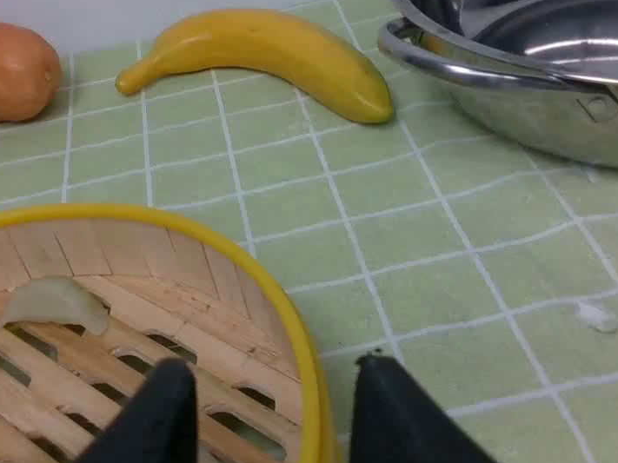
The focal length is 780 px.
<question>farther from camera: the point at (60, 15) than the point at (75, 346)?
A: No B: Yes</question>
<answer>B</answer>
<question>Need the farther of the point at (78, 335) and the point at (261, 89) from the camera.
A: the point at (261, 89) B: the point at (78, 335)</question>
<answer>A</answer>
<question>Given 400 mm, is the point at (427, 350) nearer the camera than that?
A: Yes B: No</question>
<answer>A</answer>
